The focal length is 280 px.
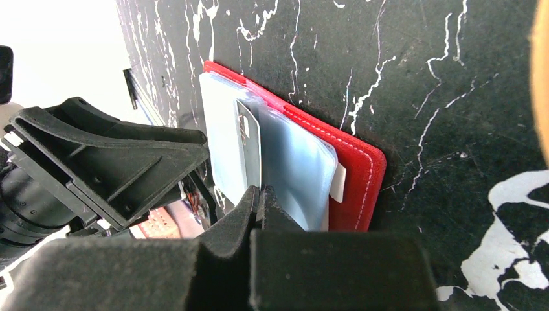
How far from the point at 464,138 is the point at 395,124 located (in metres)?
0.022

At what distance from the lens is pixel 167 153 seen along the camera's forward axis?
0.205 metres

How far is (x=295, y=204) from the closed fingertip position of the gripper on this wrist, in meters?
0.020

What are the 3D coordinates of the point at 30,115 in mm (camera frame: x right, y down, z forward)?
(-153, -27, 173)

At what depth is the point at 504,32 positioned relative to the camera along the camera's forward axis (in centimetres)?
6.4

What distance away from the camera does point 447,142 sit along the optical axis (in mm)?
83

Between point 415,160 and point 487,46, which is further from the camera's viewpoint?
point 415,160

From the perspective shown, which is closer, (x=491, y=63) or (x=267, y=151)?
(x=491, y=63)

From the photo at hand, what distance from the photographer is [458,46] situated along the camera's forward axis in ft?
0.236

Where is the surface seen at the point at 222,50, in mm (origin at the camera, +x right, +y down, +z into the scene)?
(-35, -72, 186)

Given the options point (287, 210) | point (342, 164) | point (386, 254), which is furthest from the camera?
point (287, 210)

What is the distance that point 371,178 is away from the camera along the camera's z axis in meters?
0.108

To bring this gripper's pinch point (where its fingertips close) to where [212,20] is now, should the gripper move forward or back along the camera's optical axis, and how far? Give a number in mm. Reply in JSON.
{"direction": "forward", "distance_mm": 34}

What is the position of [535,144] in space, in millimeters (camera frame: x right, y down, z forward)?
(61, -3, 65)

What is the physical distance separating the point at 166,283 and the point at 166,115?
15.86 inches

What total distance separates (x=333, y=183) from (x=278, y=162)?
4.0 centimetres

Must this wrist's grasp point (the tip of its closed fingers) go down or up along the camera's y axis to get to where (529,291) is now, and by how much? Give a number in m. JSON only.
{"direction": "down", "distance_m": 0.019}

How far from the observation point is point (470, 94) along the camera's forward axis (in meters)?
0.073

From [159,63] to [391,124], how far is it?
32.1 centimetres

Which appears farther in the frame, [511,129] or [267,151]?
[267,151]

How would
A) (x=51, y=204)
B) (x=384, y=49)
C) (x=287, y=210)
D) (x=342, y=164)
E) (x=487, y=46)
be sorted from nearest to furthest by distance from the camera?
(x=487, y=46) → (x=384, y=49) → (x=342, y=164) → (x=287, y=210) → (x=51, y=204)

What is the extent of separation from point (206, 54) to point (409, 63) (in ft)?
0.530

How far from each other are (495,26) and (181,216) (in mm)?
637

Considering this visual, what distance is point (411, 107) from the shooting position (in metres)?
0.088

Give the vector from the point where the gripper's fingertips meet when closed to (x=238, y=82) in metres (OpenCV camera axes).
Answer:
(-0.015, -0.065, 0.027)

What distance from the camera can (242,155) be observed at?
0.574 feet

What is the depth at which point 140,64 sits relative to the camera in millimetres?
441
